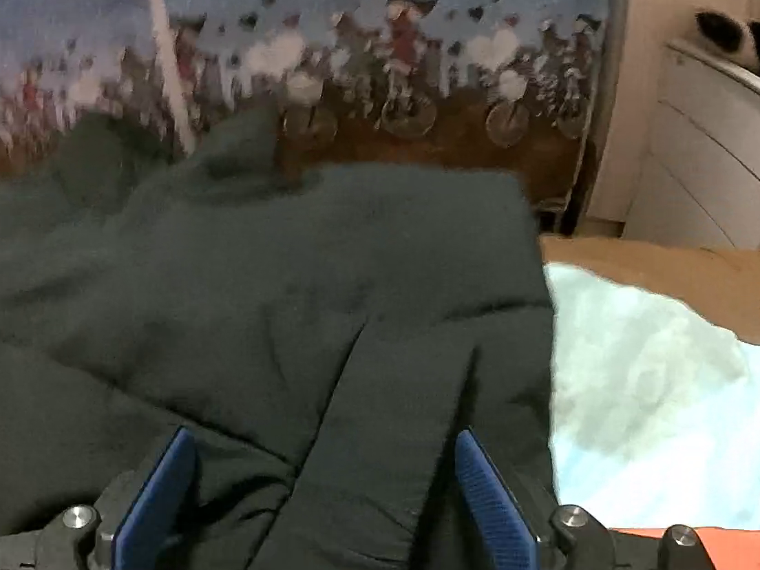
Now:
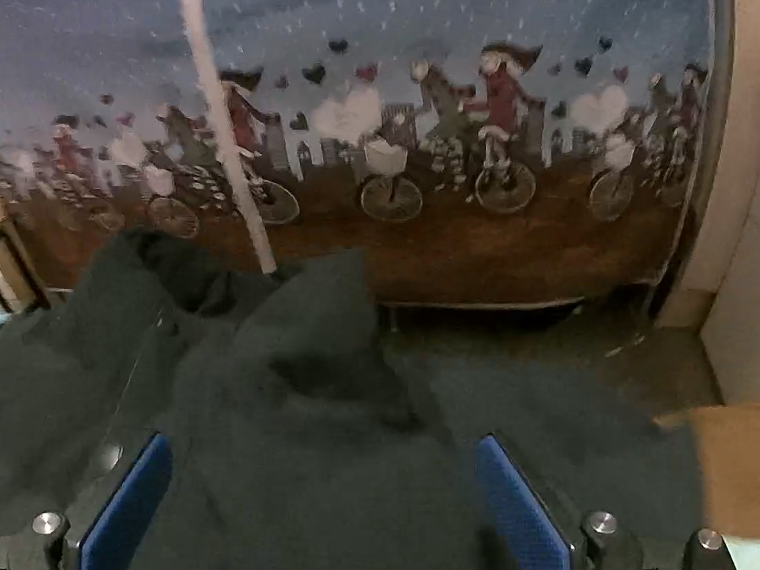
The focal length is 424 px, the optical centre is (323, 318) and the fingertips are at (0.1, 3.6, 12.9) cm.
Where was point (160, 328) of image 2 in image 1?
[122, 167]
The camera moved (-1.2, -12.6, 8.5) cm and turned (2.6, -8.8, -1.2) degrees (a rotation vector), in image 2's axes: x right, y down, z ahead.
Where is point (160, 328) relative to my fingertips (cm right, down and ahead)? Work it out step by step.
In image 1: (122, 167)
Lens distortion: too large to triangulate
Depth ~ 26.6 cm
Right of the camera ~ -10.8 cm
Down from the camera ~ 0.6 cm
From the fingertips = (right, down, depth) - fingertips = (-10.8, 0.6, 26.6) - (0.1, 3.6, 12.9) = (-10.9, -3.0, 13.7) cm
Would closing now pinch that exact spot? no
